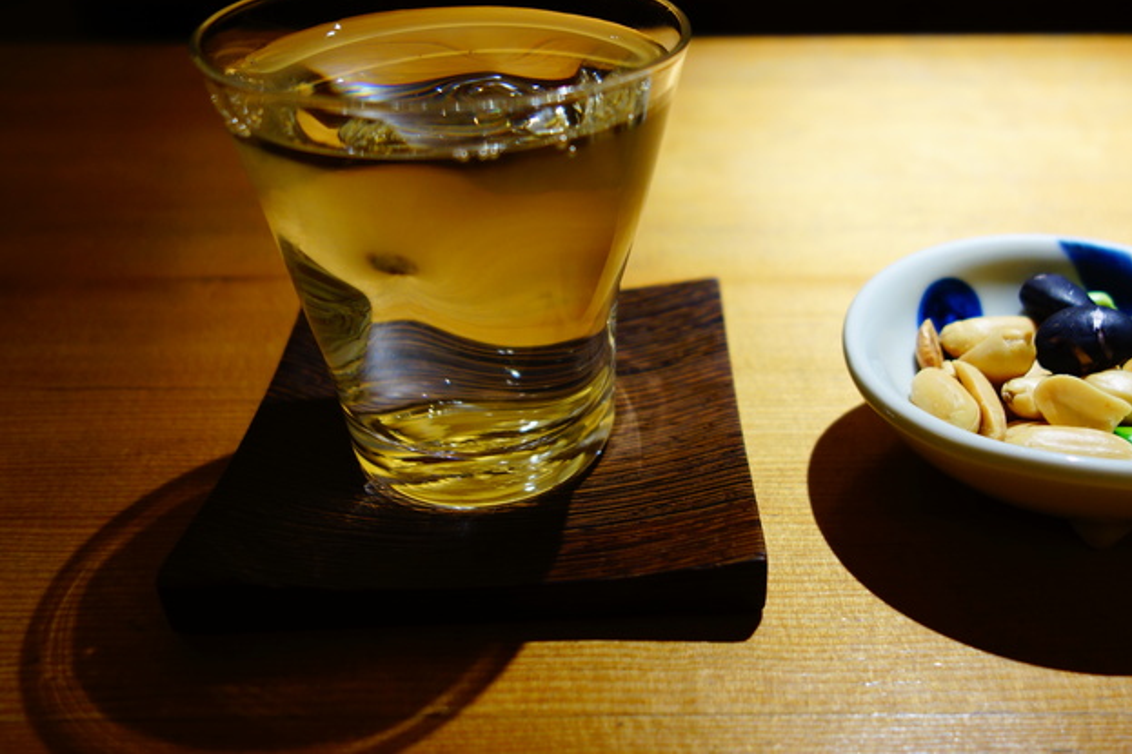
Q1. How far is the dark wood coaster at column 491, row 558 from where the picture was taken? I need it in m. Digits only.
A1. 0.214

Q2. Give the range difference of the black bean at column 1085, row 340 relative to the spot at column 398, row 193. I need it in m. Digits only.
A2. 0.042

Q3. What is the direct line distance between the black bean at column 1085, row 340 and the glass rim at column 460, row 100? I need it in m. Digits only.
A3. 0.108

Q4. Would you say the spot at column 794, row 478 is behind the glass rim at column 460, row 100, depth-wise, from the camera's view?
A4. Yes.

